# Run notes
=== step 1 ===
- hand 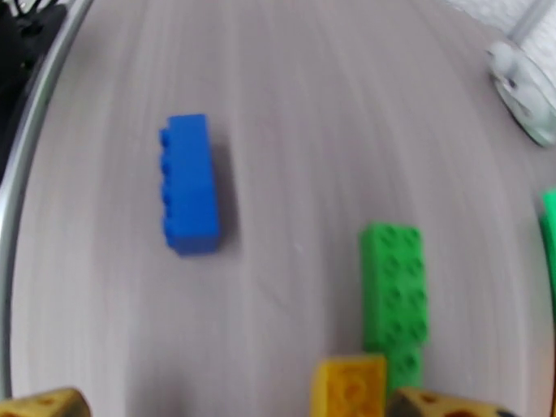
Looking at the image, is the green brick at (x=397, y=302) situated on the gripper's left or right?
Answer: right
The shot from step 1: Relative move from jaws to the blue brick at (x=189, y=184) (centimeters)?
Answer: 2.5 to the left, 4.1 up, 8.6 forward
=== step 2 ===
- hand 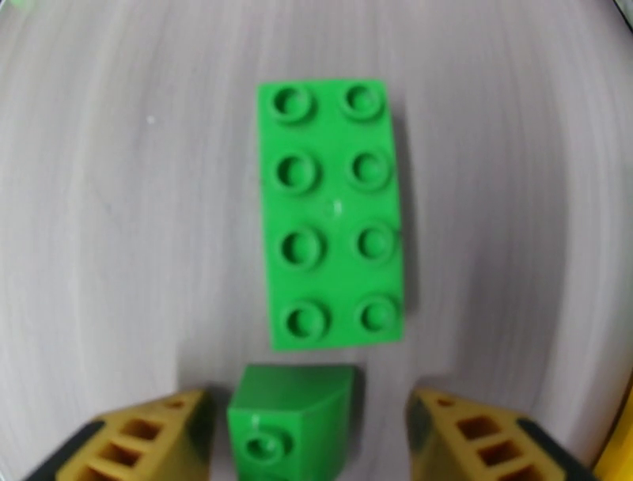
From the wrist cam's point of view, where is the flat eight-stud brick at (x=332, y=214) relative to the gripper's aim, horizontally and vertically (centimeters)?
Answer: 0.2 to the right, 5.7 up
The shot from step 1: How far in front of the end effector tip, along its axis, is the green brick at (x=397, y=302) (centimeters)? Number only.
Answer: 6.4
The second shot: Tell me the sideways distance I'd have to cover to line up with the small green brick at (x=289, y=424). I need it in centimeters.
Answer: 0.8 to the left
